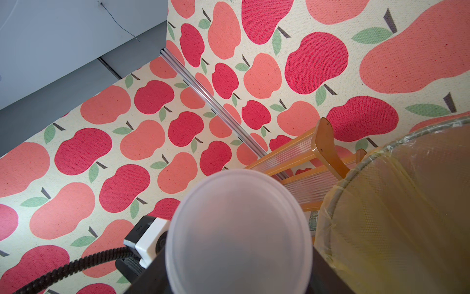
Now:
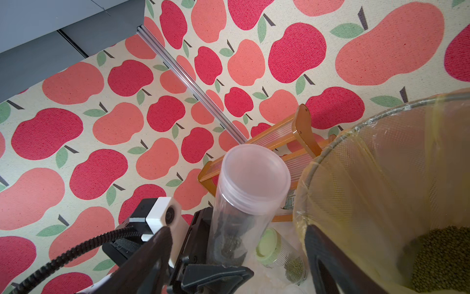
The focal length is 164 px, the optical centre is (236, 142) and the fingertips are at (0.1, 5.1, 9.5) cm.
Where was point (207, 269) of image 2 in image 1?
out of view
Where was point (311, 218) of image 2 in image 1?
[335, 258]
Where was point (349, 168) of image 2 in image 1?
[382, 193]
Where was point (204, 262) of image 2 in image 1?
out of view
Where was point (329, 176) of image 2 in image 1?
[358, 202]
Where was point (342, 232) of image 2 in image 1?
[376, 275]
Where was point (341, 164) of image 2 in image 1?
[371, 188]
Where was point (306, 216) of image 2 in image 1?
[329, 255]
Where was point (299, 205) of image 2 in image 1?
[321, 240]
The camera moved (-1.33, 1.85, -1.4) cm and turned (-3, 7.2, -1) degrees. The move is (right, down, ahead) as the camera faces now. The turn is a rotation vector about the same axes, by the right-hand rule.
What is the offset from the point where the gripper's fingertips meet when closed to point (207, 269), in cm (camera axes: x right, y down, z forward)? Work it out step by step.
Same point in image 1: out of view, so can't triangulate
Estimated depth ≈ 17.3 cm
Right of the camera ≈ -3.0 cm
Down from the camera ≈ 12.5 cm
Offset = (right, down, depth) − fingertips = (-3.0, 12.5, 17.3) − (0.1, 5.1, 9.5) = (-3.1, 7.4, 7.8) cm
Between the fingers? no
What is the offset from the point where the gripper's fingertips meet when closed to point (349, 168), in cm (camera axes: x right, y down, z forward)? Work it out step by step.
Same point in image 1: (382, 193)
Lens distortion: small, but non-square pixels can throw off triangulation
Estimated depth ≈ 28.1 cm
Right of the camera ≈ 19.3 cm
Down from the camera ≈ 4.2 cm
Offset = (right, down, depth) − fingertips = (19.3, 4.2, 28.1) − (0.1, 5.1, 9.5) = (19.2, -0.9, 18.6) cm
Between the fingers? no
